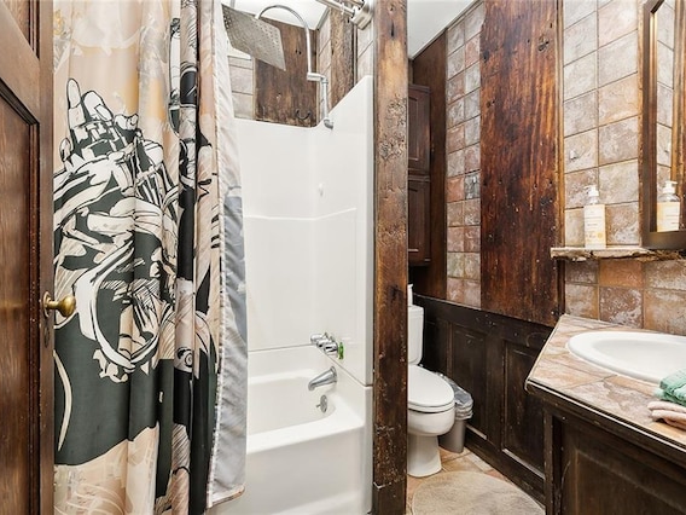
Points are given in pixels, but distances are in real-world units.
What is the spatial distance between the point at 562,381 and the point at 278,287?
1.67 m

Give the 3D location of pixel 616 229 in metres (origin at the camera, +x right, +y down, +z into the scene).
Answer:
(1.09, -0.11, 1.47)

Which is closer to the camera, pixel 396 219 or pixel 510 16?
pixel 396 219

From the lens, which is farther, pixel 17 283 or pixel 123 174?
pixel 123 174

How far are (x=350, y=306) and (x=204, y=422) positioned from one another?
83cm

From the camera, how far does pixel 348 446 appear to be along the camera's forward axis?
1546mm

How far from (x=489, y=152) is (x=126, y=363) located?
1.99 m

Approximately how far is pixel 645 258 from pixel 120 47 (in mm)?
1741

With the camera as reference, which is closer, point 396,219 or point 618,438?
point 618,438

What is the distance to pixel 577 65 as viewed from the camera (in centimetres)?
162

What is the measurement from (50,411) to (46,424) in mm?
29

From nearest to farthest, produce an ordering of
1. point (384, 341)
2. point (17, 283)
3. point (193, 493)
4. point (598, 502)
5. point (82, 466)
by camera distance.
point (17, 283)
point (598, 502)
point (82, 466)
point (193, 493)
point (384, 341)

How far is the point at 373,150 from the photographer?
154 cm

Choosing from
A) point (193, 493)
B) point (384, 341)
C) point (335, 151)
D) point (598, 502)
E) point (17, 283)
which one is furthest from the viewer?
point (335, 151)

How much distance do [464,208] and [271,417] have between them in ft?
5.59

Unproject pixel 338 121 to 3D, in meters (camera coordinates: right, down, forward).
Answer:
(-0.02, -0.69, 1.88)

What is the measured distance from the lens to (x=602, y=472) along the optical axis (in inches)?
28.5

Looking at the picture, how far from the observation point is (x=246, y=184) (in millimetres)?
2191

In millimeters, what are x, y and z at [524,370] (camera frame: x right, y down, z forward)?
(918, 570, 1858)

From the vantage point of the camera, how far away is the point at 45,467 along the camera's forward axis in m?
0.70

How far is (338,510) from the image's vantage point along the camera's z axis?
1.52 m

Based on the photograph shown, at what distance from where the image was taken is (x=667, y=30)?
4.03 feet

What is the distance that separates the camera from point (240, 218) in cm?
111
